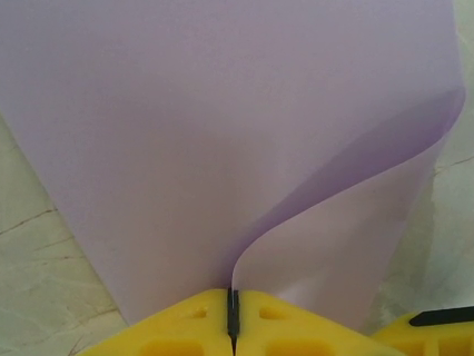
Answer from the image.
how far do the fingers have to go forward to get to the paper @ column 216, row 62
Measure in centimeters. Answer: 1.4
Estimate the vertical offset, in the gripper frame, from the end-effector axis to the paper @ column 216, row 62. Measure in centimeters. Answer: 5.1 up
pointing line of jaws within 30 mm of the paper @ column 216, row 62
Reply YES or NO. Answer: NO
